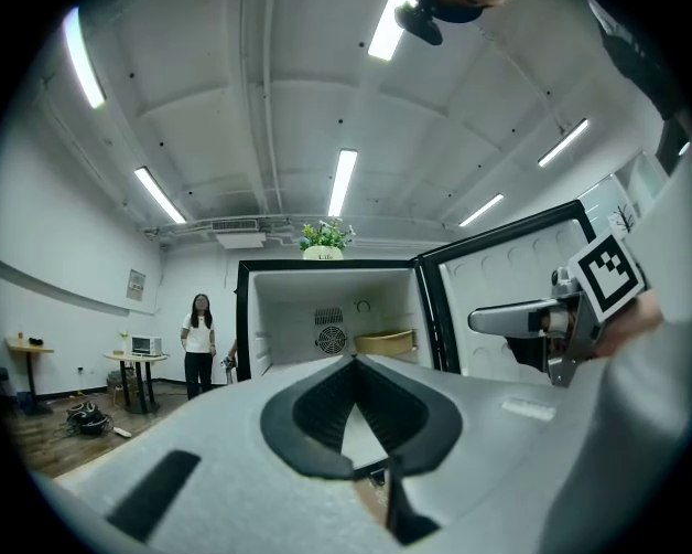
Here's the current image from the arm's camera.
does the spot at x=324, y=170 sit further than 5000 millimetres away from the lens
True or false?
false
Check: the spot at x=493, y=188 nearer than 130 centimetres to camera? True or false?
false
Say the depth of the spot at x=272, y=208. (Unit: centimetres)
299.5
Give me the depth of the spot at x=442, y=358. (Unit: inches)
12.3
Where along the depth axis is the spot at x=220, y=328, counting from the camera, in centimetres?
273.5
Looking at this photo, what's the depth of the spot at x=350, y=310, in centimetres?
53.3
